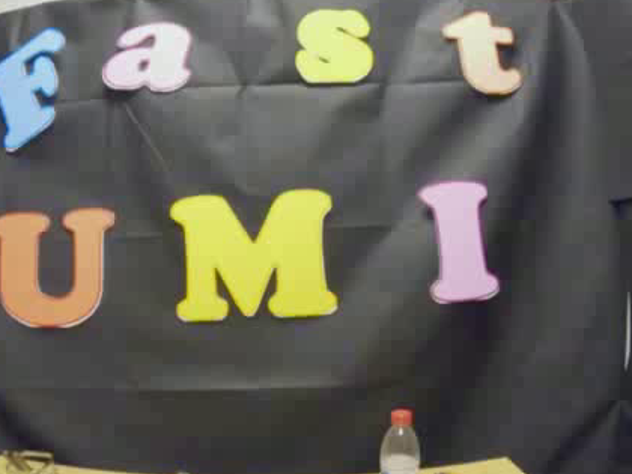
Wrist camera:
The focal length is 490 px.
depth from camera for the bottle near [399, 467] -> I'd say 26 inches.
Tell me how far into the scene the point at [607, 39] sits, measured from the camera. -> About 38 inches.
Is distance camera to the point at [443, 346] smaller than 100 inches? -> yep
In this picture, how far from the camera is the point at [101, 333]? -> That's 40 inches.
From where this photo was taken, how far away is the point at [41, 426]? -> Estimated at 37 inches.
